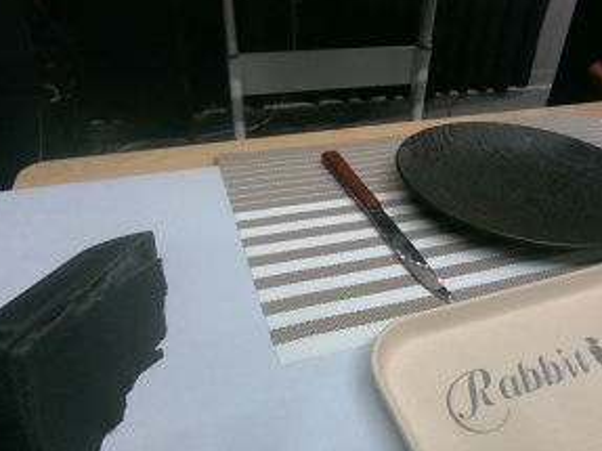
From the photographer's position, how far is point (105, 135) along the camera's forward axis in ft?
6.45

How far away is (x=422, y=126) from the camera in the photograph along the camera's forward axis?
0.55 meters

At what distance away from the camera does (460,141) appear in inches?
16.61

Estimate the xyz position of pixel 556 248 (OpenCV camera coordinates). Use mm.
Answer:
(181, 16, 306)

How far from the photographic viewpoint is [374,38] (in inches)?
80.45

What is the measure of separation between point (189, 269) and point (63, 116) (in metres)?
1.58

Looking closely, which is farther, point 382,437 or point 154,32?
point 154,32

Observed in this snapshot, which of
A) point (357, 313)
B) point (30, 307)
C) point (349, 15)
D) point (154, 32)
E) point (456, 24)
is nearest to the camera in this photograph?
point (30, 307)

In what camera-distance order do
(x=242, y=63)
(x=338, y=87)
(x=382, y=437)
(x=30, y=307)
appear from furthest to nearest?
(x=338, y=87) > (x=242, y=63) > (x=382, y=437) > (x=30, y=307)

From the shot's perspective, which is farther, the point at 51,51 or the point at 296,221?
the point at 51,51

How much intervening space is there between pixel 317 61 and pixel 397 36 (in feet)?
1.84

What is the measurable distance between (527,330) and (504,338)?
0.64 inches

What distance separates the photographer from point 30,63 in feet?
4.18

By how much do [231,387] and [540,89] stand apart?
289.0cm

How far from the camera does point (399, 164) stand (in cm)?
36.4

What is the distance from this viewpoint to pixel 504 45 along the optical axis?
2.35m

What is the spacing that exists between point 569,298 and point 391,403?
0.473 ft

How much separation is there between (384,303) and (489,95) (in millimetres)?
2556

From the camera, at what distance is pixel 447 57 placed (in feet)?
7.57

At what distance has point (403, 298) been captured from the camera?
270 mm

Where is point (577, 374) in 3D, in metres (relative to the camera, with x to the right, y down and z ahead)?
(0.141, 0.076, 0.217)

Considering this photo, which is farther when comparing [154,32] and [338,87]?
[338,87]

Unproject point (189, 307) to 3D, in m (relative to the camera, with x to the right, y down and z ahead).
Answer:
(-0.063, 0.048, 0.270)
